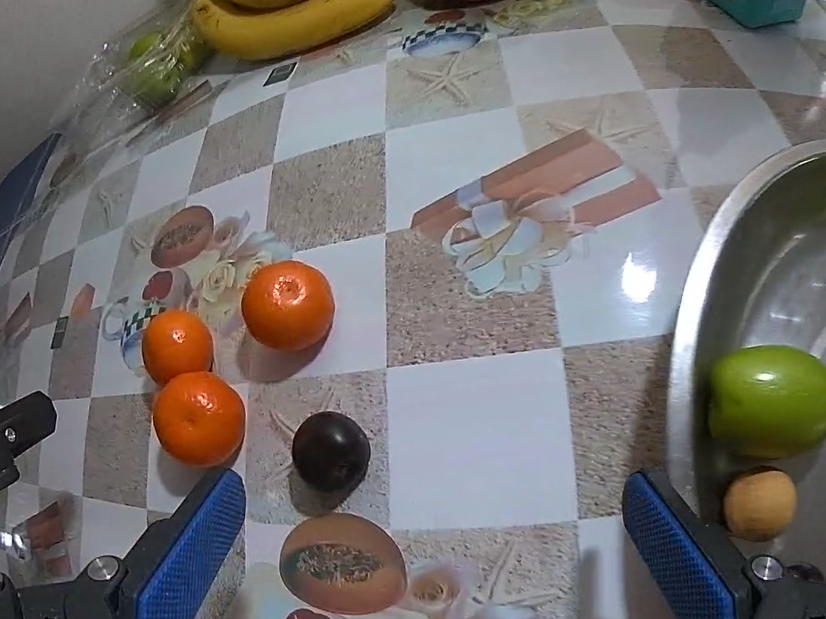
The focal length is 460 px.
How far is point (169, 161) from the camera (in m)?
0.27
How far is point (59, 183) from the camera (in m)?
0.34
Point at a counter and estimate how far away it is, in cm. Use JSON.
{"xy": [471, 426], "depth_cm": 16.1}
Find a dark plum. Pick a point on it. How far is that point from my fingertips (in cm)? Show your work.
Where the fingertips would meet: pixel (433, 467), depth ~ 12.9 cm
Dark plum: pixel (330, 450), depth ~ 15.0 cm
Ahead = object depth - fingertip depth = 15.0 - 12.9 = 2.1 cm
Right of the fingertips ~ -3.5 cm
Down from the fingertips ~ 0.1 cm
Distance = sqrt(ahead**2 + right**2 + down**2) = sqrt(2.1**2 + (-3.5)**2 + 0.1**2) = 4.1 cm
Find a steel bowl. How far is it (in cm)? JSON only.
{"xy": [680, 351], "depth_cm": 11.8}
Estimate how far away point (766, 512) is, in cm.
10.5
